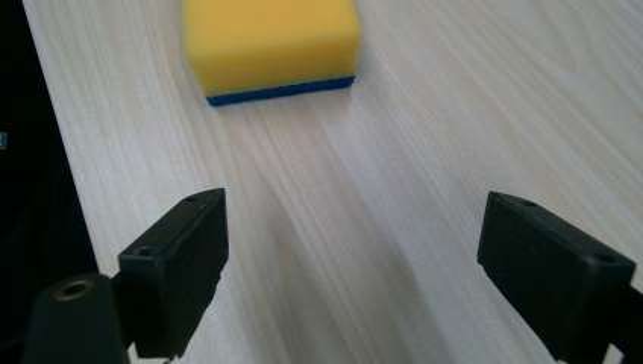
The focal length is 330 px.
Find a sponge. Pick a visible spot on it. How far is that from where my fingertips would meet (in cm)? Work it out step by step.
Where the fingertips would meet: pixel (347, 201), depth ≈ 11.2 cm
Sponge: pixel (273, 49), depth ≈ 12.6 cm
Forward = object depth - fingertip depth = 12.6 - 11.2 = 1.4 cm
Right of the fingertips ≈ -2.7 cm
Down from the fingertips ≈ -5.7 cm
Straight-line distance = √(forward² + right² + down²) = √(1.4² + (-2.7)² + (-5.7)²) = 6.5 cm
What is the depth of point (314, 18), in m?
0.129
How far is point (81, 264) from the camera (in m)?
0.200
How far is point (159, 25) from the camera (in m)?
0.168
